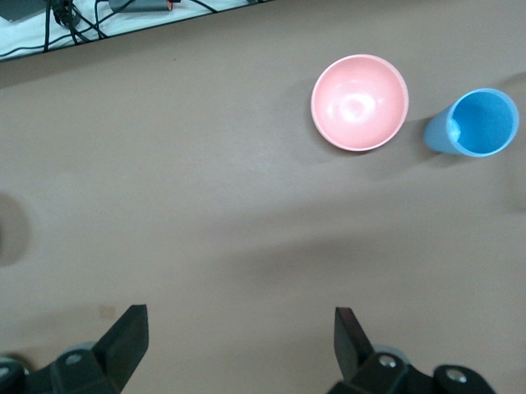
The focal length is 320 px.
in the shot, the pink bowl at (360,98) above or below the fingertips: above
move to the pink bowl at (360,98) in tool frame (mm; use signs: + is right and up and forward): +162, +176, +350
